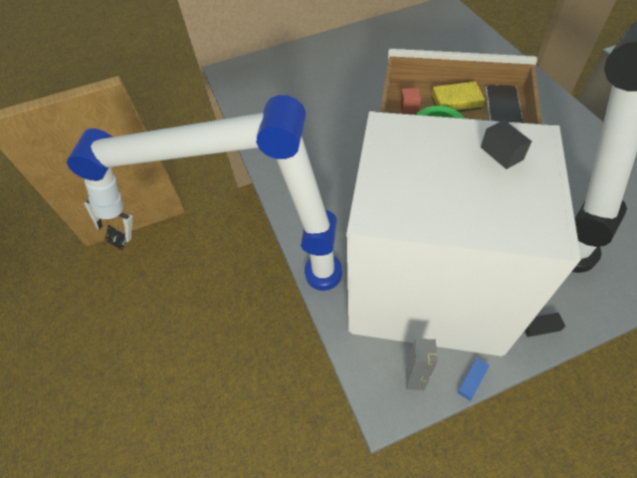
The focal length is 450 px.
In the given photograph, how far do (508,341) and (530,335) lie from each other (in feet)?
0.394

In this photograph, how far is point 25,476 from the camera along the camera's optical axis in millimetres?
1634

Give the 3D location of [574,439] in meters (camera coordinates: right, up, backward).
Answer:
(0.908, -0.711, -1.585)

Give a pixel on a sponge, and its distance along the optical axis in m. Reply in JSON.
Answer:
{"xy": [459, 97], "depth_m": 1.008}

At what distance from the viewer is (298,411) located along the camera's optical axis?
1.700m

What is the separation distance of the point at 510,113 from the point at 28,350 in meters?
2.037

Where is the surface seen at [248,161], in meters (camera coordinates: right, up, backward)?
(-0.228, 0.250, -1.457)

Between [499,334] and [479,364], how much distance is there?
0.107 metres

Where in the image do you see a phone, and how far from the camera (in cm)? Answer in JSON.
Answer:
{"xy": [504, 104], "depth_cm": 101.6}

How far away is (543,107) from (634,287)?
0.690m

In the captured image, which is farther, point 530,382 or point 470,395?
point 530,382

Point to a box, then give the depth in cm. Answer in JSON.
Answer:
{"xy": [506, 143], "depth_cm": 78.2}

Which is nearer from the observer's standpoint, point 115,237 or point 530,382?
point 115,237

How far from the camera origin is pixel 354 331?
108.6 centimetres

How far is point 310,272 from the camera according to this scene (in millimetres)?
1169

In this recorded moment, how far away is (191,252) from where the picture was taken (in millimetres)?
2144

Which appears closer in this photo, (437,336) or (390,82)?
(437,336)

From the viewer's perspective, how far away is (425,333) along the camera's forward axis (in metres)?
1.021

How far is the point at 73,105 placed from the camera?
64.59 inches

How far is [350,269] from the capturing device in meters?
0.847
